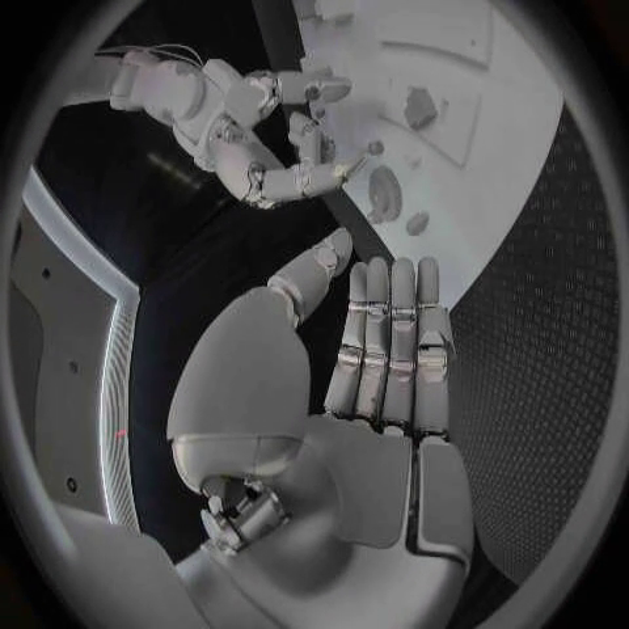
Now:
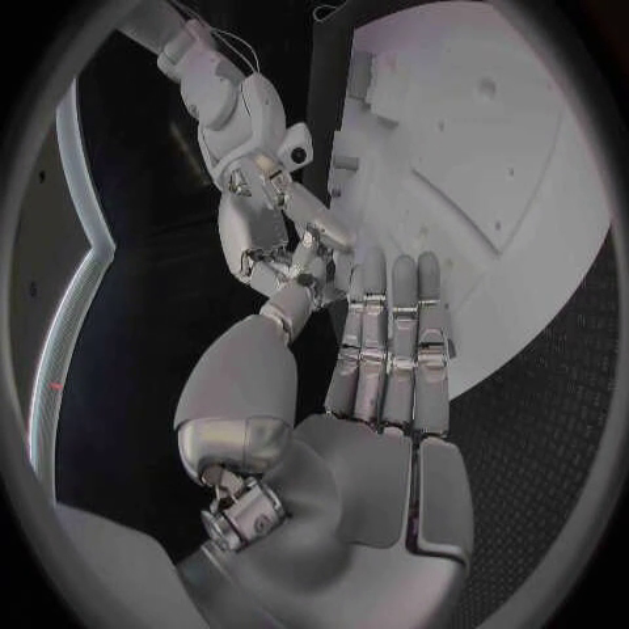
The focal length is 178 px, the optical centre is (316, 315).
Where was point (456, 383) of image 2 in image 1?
[494, 229]
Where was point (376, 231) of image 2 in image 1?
[370, 122]
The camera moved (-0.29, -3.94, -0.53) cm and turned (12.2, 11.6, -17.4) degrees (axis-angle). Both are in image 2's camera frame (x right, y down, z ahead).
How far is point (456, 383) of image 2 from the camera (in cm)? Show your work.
In image 1: (494, 229)
Lens distortion: too large to triangulate
Estimated depth ≈ 12.6 cm
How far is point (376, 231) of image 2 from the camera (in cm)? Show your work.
In image 1: (370, 122)
Lens distortion: too large to triangulate
Estimated depth ≈ 22.2 cm
